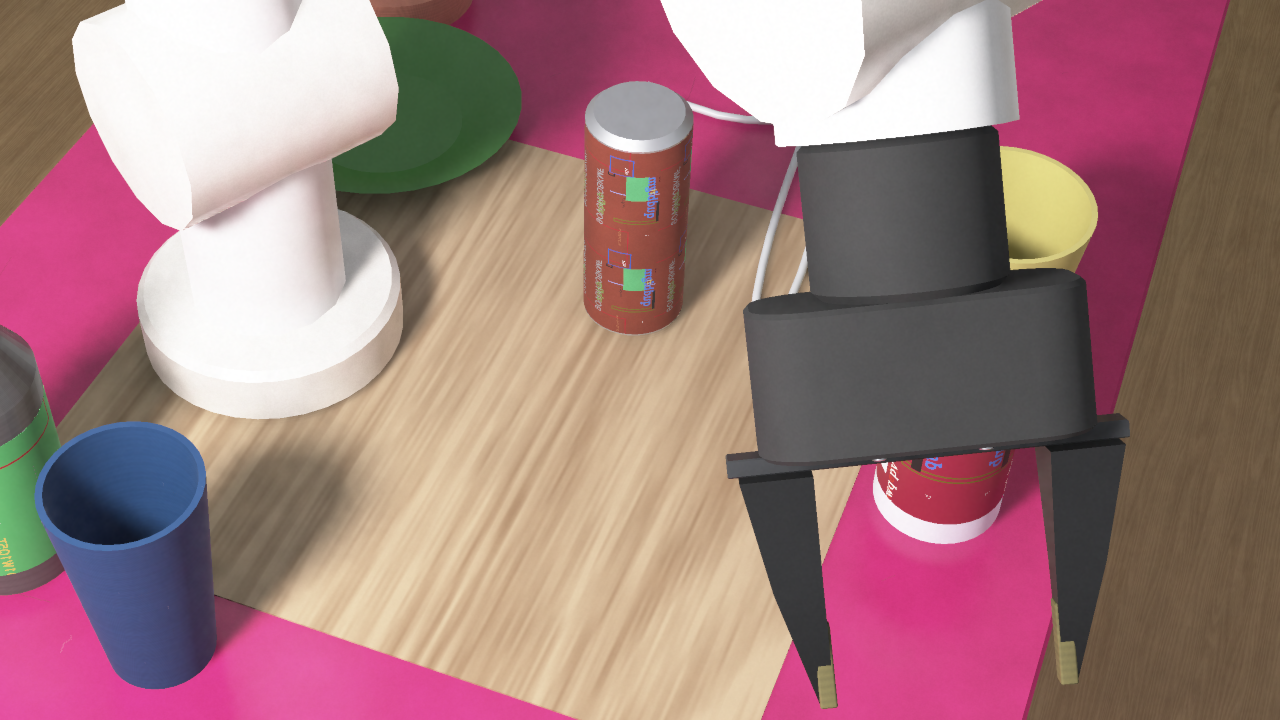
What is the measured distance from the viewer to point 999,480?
0.913 metres

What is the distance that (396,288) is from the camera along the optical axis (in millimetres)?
996

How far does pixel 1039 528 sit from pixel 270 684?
373 millimetres

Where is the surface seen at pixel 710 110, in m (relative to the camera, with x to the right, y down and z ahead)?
(0.042, -0.147, 1.145)

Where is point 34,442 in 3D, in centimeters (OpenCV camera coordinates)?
(-26.5, 3.6, 84.7)

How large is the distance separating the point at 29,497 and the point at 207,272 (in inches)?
5.74

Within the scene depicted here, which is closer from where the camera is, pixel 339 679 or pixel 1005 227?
pixel 1005 227

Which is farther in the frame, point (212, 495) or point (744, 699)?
point (212, 495)

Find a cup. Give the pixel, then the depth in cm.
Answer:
(145, 578), 79.5 cm

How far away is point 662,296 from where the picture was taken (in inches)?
39.44

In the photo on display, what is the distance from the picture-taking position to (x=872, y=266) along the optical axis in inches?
23.69

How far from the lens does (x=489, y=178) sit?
3.625 feet

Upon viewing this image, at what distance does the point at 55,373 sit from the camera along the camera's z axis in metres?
0.994

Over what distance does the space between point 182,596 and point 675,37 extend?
0.531m

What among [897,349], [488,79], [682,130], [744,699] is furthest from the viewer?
[488,79]

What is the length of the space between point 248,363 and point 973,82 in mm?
476

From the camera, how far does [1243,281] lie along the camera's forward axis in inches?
88.80

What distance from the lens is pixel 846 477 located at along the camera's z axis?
3.148ft
